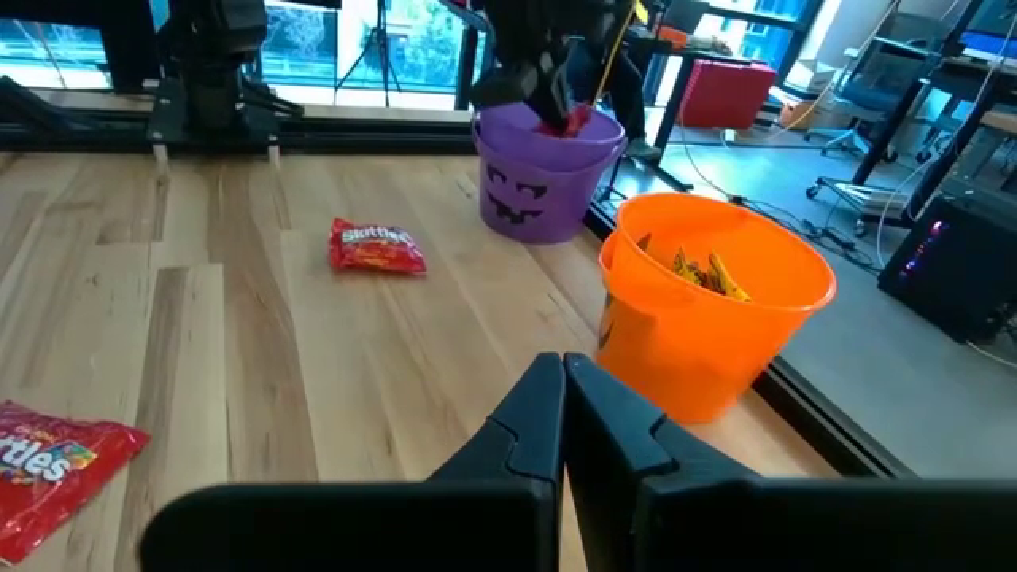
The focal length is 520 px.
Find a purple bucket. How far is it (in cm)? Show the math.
Pixel: (514, 142)
Edges: (483, 132), (616, 144)
Apparent size = √((616 − 483)² + (144 − 132)²) = 134 px
Real size ≈ 12.3 cm
Depth = focal length × real size / apparent size = 520 × 12.3 / 134 = 47.7 cm
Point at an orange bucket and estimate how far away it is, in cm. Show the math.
Pixel: (690, 340)
Edges: (611, 236), (773, 356)
Apparent size = √((773 − 611)² + (356 − 236)²) = 202 px
Real size ≈ 12.6 cm
Depth = focal length × real size / apparent size = 520 × 12.6 / 202 = 32.4 cm
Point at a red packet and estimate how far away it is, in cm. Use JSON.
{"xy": [65, 455], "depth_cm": 24.9}
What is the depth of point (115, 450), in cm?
26.1
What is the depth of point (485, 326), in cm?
40.6
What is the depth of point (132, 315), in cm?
34.5
